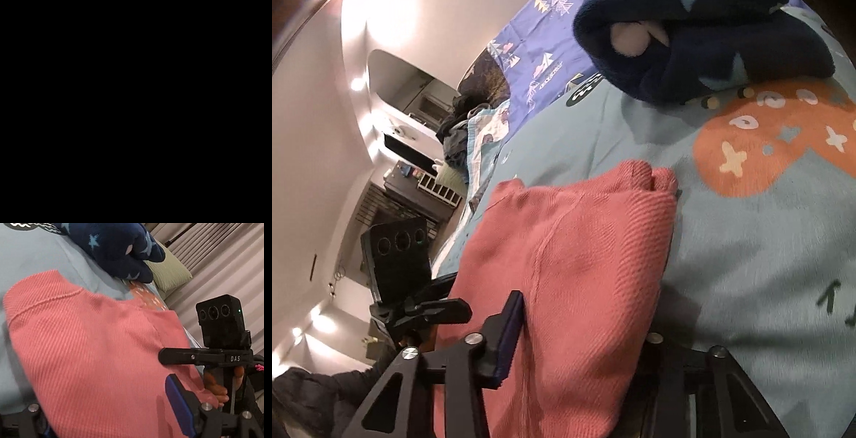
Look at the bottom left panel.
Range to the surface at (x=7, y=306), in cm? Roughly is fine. The camera is 7 centimetres from the surface at (x=7, y=306).
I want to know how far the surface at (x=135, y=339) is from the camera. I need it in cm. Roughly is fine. Roughly 15 centimetres.
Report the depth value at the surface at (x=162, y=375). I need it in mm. I'd estimate 144 millimetres.
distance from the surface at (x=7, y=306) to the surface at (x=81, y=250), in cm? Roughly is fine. The distance is about 21 centimetres.
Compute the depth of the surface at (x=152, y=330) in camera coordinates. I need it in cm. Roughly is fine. 17 centimetres.
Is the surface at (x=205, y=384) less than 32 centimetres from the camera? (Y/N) Y.
